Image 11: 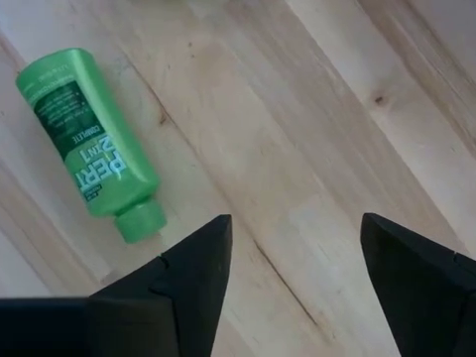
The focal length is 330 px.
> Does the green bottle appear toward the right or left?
left
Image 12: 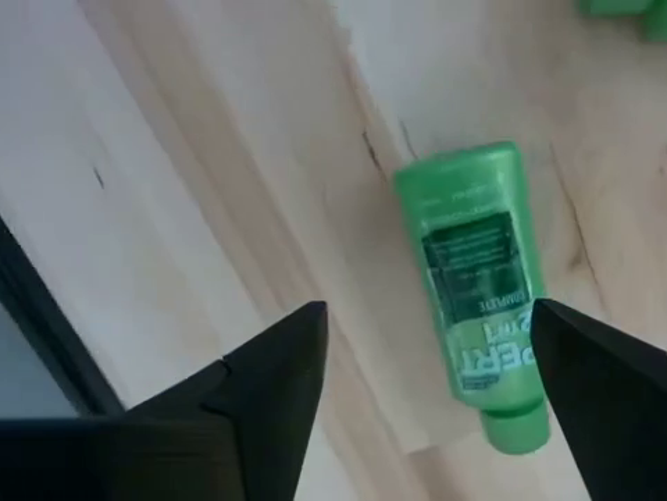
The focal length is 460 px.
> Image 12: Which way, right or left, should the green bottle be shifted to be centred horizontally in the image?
left
